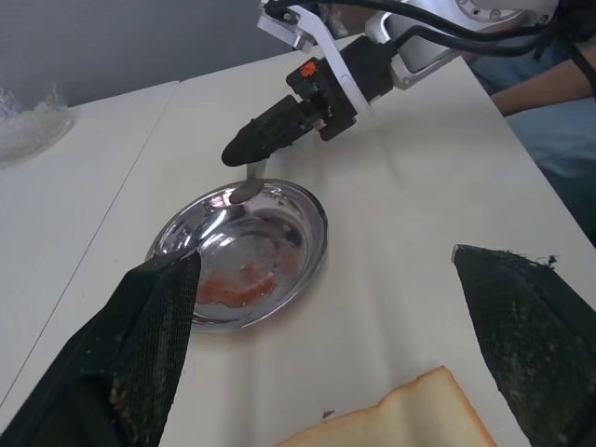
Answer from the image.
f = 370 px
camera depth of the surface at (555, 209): 9.5 in
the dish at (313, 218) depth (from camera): 10.5 in
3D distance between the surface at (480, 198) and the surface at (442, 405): 6.0 in
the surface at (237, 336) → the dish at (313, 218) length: 3.8 in
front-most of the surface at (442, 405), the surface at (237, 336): the surface at (442, 405)
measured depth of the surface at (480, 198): 10.3 in
